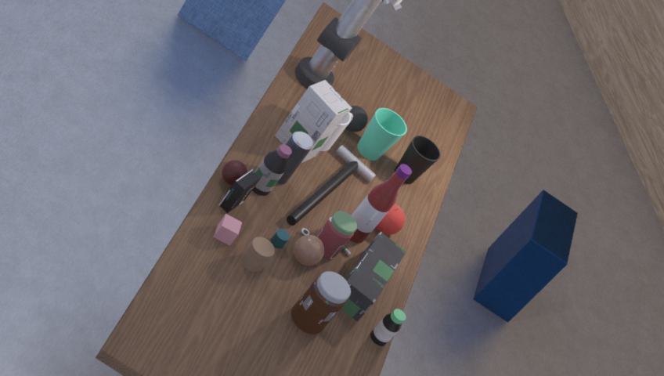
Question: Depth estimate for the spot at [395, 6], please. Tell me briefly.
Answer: Somewhere near 3.32 metres.

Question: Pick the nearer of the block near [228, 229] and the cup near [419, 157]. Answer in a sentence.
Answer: The block is nearer.

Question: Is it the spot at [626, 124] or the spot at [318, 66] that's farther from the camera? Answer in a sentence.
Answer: The spot at [626, 124] is further.

